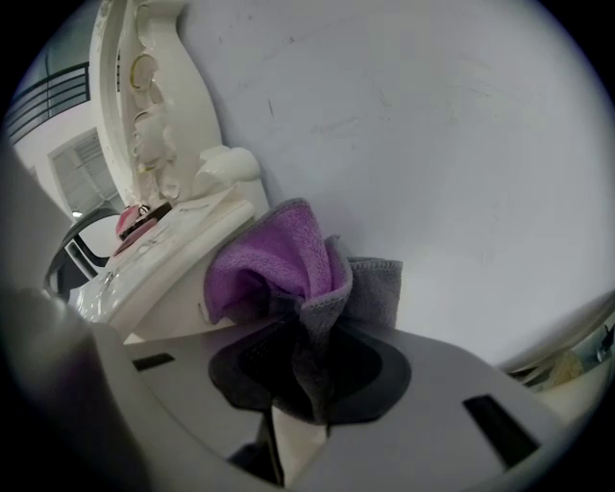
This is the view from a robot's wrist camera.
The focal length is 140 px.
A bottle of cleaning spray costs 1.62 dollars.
[request] Does the camera see the purple-grey cloth at pixel (280, 264) at a greater distance than the point at (312, 125)?
[reply] Yes
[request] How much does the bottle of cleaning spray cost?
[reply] The bottle of cleaning spray costs 1.62 dollars.
[request] If I'm looking through this camera, how far away is the point at (367, 223)? Measure in centimetres. Just the number.
[reply] 10.7
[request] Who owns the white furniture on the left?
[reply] I can't tell from the photo who owns it.
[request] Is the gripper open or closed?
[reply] The gripper is closed on something.
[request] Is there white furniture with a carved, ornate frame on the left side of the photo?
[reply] Yes, there is ornate white furniture on the left.
